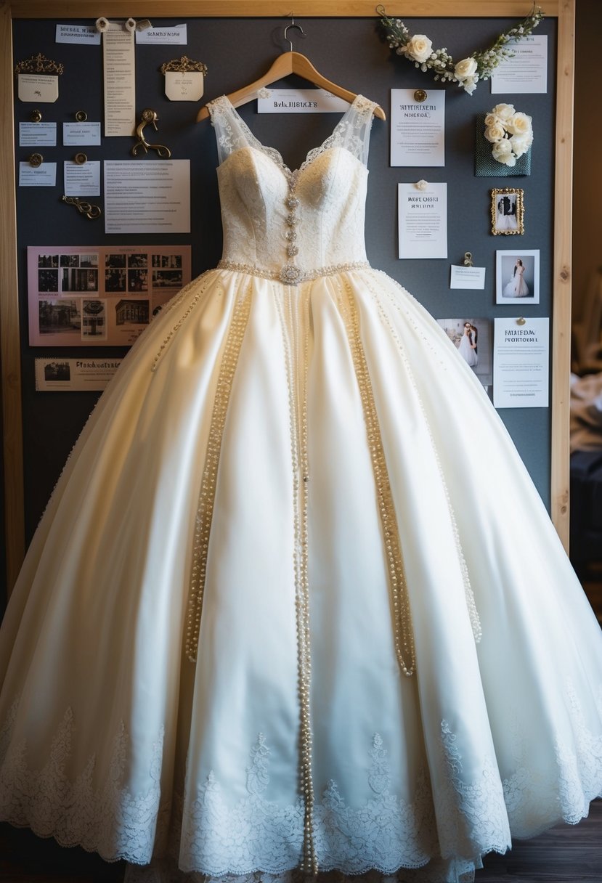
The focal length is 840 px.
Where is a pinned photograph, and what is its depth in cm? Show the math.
Position in the image: (472, 344)
Edge pixels: (457, 319), (491, 381)
Span in pixels = sqrt((491 - 457)^2 + (381 - 319)^2) = 71 px
Physical span: about 17.8 cm
Distance from the camera = focal length * physical span / span in pixels = 840 * 17.8 / 71 = 210.6 cm
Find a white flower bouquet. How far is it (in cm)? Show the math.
Position in the image: (507, 133)
Edge pixels: (503, 104), (513, 165)
Span in pixels = sqrt((513 - 503)^2 + (165 - 104)^2) = 62 px
Physical span: about 14.7 cm
Distance from the camera = focal length * physical span / span in pixels = 840 * 14.7 / 62 = 199.2 cm
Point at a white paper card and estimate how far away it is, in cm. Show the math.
Position in the image: (118, 80)
Edge pixels: (118, 23), (120, 134)
Span in pixels = sqrt((120 - 118)^2 + (134 - 23)^2) = 111 px
Physical span: about 26.9 cm
Distance from the camera = focal length * physical span / span in pixels = 840 * 26.9 / 111 = 203.6 cm
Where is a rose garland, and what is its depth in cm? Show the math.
Position in the image: (443, 57)
Edge pixels: (393, 50), (528, 35)
Span in pixels = sqrt((528 - 393)^2 + (50 - 35)^2) = 136 px
Physical span: about 32.0 cm
Distance from the camera = focal length * physical span / span in pixels = 840 * 32.0 / 136 = 197.6 cm
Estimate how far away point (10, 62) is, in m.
2.022
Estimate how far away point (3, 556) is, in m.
2.131
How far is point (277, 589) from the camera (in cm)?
148.2
